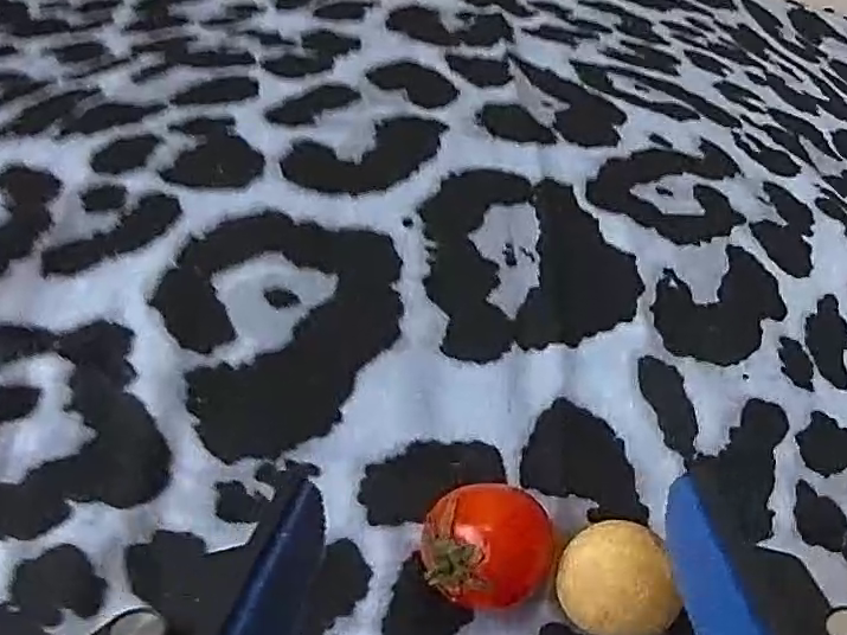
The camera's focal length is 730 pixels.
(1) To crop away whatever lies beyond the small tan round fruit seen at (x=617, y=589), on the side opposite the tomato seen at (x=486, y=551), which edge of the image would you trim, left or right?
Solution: Right
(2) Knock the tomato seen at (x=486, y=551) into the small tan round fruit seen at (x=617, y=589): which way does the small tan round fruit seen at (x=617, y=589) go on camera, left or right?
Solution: Right
